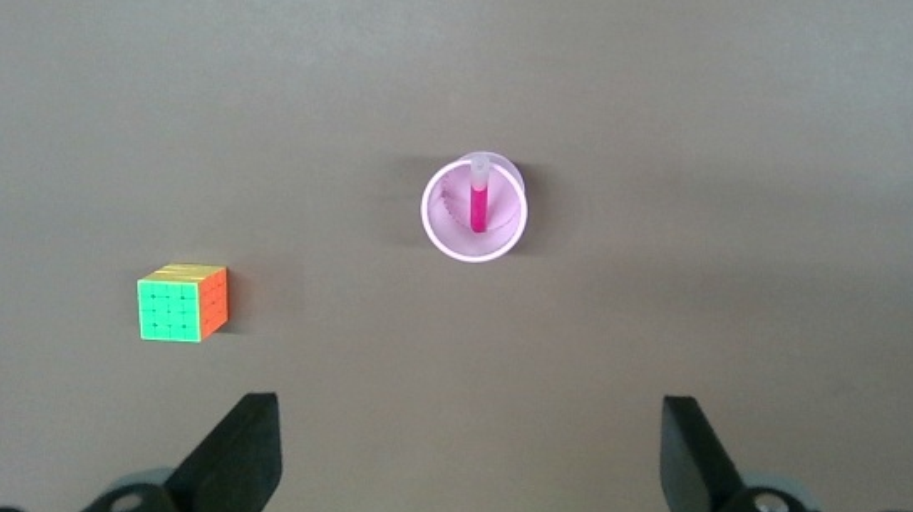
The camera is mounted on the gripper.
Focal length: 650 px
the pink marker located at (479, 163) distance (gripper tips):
0.429 m
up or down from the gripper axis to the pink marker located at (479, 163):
up
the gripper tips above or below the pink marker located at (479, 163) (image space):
below
